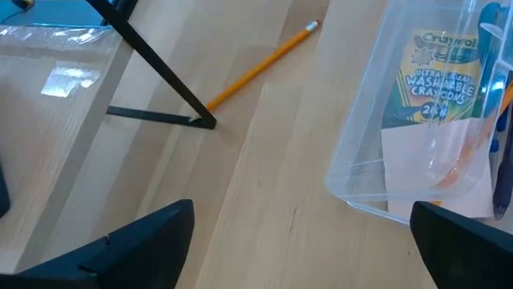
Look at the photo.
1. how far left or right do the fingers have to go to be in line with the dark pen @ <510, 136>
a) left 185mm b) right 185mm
b)
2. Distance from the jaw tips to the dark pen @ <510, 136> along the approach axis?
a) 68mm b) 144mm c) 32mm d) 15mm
b)
